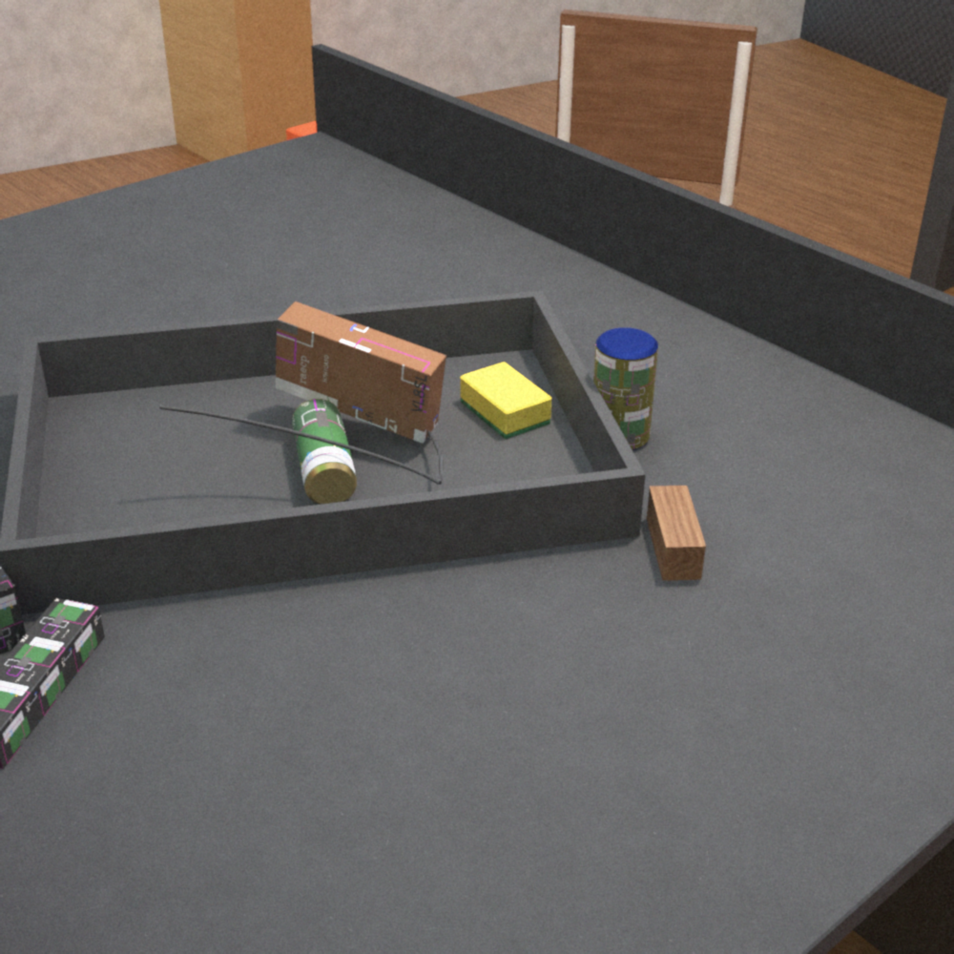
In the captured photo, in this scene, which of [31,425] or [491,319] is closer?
[31,425]

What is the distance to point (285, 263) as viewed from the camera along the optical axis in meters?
1.846

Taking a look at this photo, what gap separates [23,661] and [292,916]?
0.338 m

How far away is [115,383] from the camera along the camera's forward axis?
155.2 centimetres

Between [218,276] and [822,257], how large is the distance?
0.791 m

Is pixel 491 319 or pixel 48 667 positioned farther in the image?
pixel 491 319

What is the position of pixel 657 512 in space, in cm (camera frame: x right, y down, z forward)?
(17.6, 3.5, 130.4)

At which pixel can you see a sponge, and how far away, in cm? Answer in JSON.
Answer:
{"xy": [506, 400], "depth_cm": 147.9}

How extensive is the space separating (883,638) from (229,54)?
11.145 ft

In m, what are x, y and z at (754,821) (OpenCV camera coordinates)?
(0.214, 0.267, 1.039)

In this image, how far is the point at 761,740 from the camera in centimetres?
111.0

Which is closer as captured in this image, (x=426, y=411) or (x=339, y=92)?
(x=426, y=411)

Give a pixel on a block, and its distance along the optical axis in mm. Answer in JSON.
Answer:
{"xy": [675, 533], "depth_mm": 1277}

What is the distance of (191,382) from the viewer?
157.2 centimetres

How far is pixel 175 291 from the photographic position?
1.775 metres

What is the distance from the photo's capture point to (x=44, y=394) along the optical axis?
1512 millimetres

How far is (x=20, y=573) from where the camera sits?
3.964ft

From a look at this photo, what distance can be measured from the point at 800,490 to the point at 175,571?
0.644 m

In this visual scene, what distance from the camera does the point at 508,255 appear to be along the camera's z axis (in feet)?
6.147
